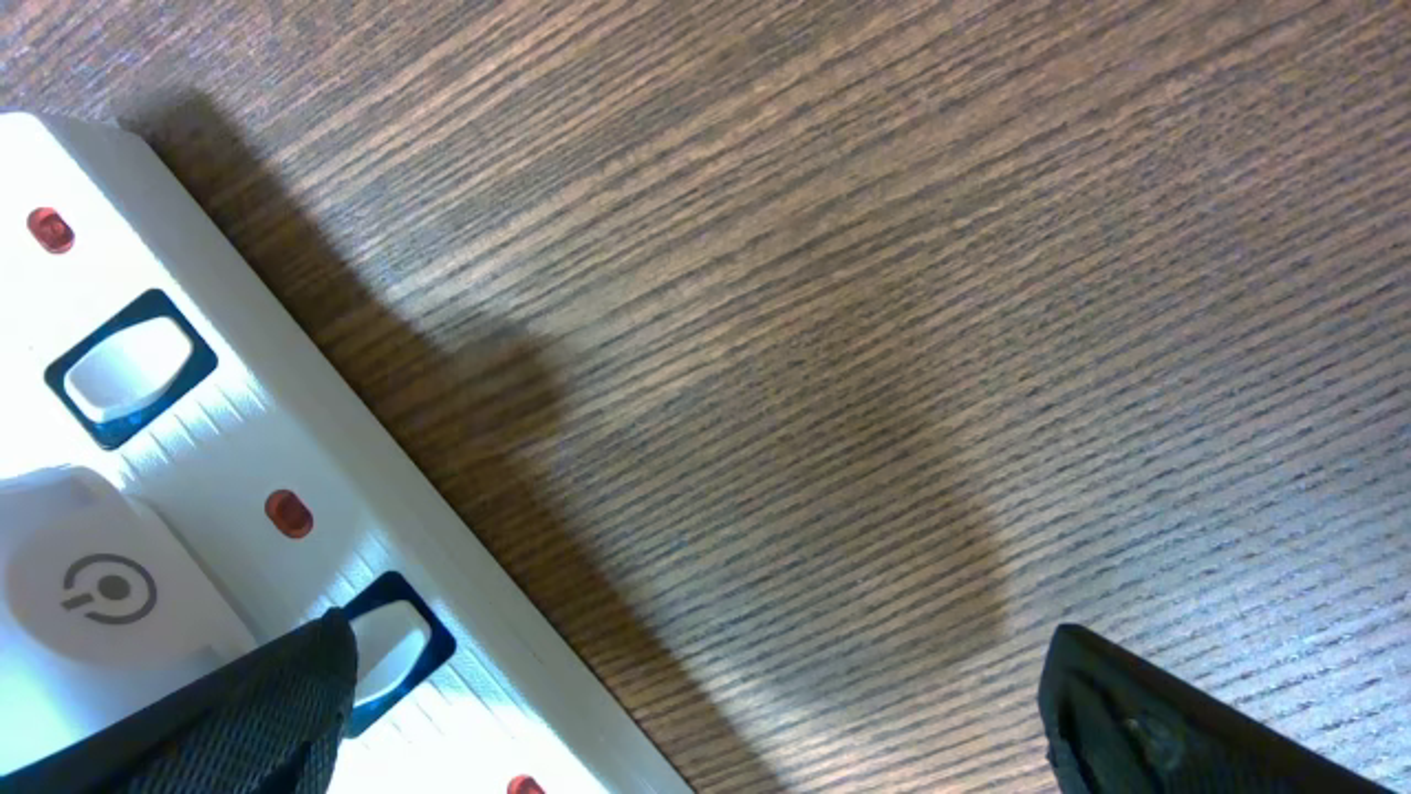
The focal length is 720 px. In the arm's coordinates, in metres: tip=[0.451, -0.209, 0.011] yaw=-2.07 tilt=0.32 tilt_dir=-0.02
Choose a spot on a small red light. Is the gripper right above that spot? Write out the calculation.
Small red light: pixel (287, 510)
Where the gripper would land: (718, 592)
Error right in the picture ≈ -0.062 m
Error up in the picture ≈ 0.016 m
Picture right, in the arm's axes = (cos(yaw), sin(yaw)) = (cos(-2.07), sin(-2.07)) = (-0.479, -0.878)
Picture up, in the arm's axes = (-sin(yaw), cos(yaw)) = (0.878, -0.479)
Move = error right × picture right + error up × picture up = -0.062 × (-0.479, -0.878) + 0.016 × (0.878, -0.479) = (0.044, 0.047) m
New position = tip + move = (0.451, -0.209) + (0.044, 0.047) = (0.495, -0.162) m
Distance to move = √(0.044² + 0.047²) = 0.064 m
Lined up (within 0.02 m)? 0.064 ≥ 0.02, so no
